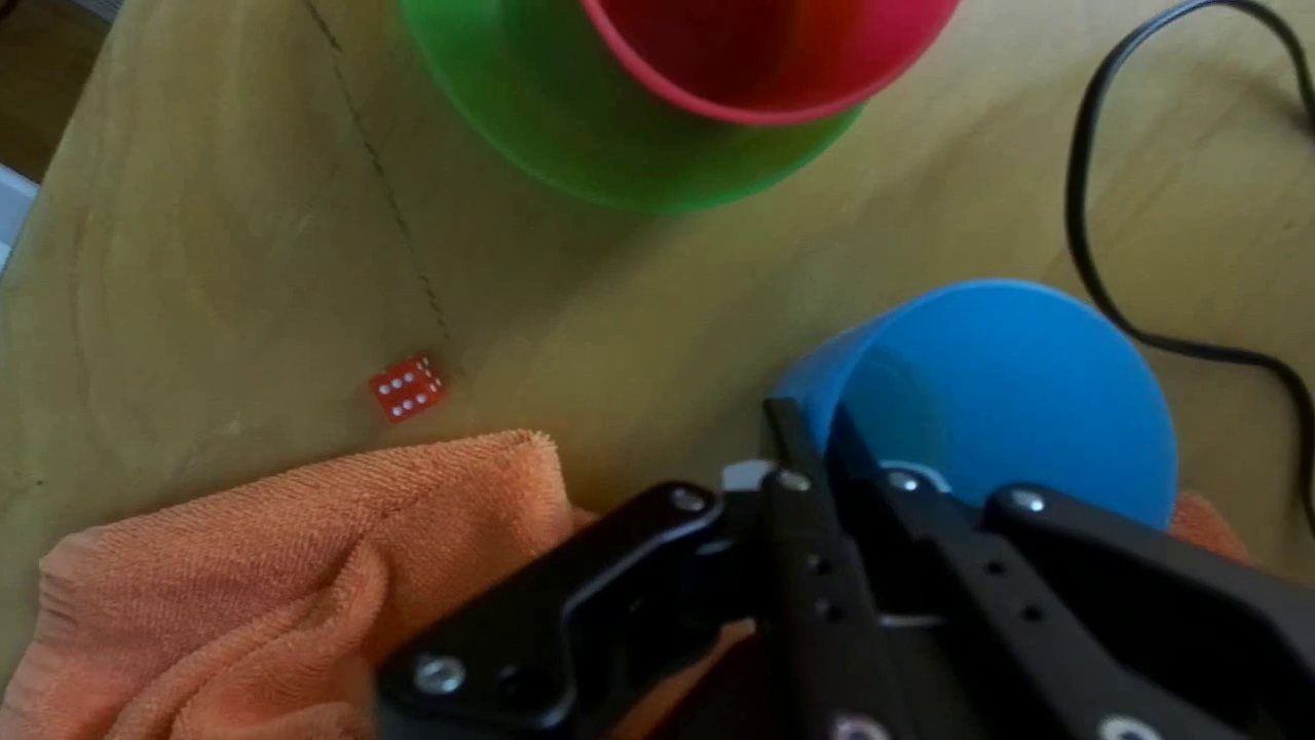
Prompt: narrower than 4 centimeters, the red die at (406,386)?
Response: Yes.

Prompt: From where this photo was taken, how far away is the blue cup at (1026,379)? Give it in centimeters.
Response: 18.7

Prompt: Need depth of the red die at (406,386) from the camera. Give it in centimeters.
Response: 22.0

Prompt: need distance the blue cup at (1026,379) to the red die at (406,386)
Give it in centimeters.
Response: 16.8

